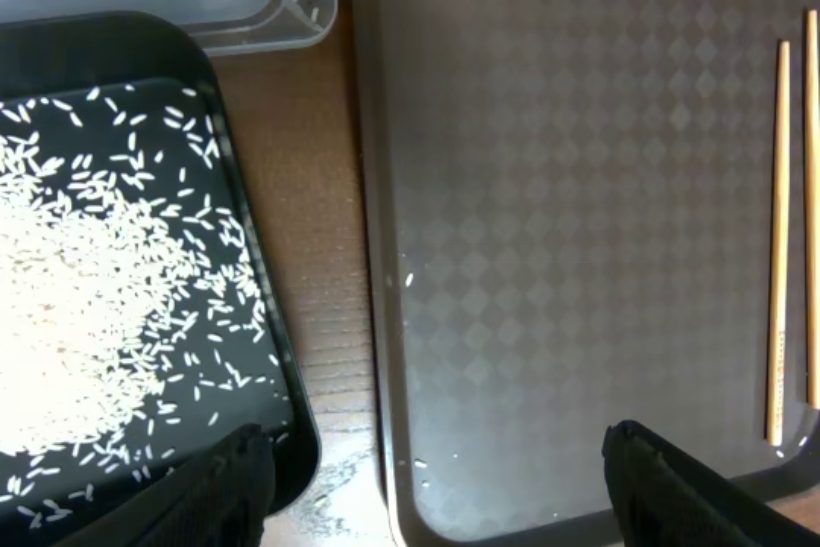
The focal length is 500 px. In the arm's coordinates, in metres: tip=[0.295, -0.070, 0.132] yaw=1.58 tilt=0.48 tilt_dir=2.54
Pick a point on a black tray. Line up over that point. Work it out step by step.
Black tray: pixel (568, 116)
Going straight down, the gripper lands at: (346, 324)
Error right in the image: about 0.112 m
Error up in the image: about 0.104 m
Image right, in the arm's axes = (cos(yaw), sin(yaw)) = (cos(1.58), sin(1.58)) = (-0.009, 1.000)
Image up, in the arm's axes = (-sin(yaw), cos(yaw)) = (-1.000, -0.009)
Move = error right * image right + error up * image up = 0.112 * (-0.009, 1.000) + 0.104 * (-1.000, -0.009) = (-0.105, 0.111) m
Goal = tip + move = (0.295, -0.070) + (-0.105, 0.111) = (0.190, 0.041) m
Length of the move = sqrt((-0.105)^2 + 0.111^2) = 0.153 m
Lined up to begin with (within 0.02 m)? 0.153 >= 0.02, so no
